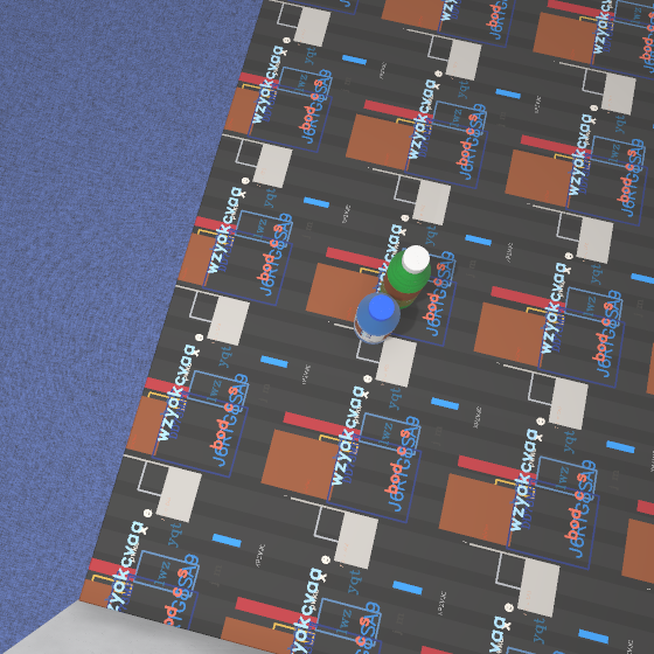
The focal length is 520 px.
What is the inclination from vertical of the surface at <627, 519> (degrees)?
about 90°
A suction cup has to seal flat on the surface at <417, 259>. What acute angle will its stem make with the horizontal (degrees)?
about 90°
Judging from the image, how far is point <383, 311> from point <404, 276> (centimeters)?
about 5 centimeters
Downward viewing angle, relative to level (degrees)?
about 80°
